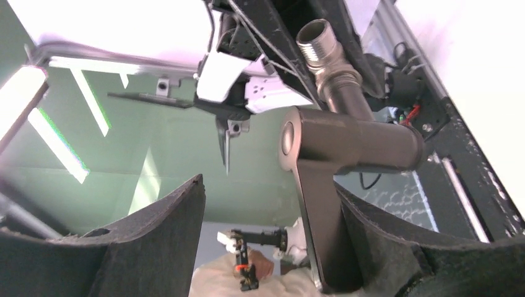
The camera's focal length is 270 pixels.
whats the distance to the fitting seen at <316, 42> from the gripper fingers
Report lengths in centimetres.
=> 8.0 cm from the fingertips.
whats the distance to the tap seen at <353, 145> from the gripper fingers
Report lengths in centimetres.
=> 5.6 cm from the fingertips.
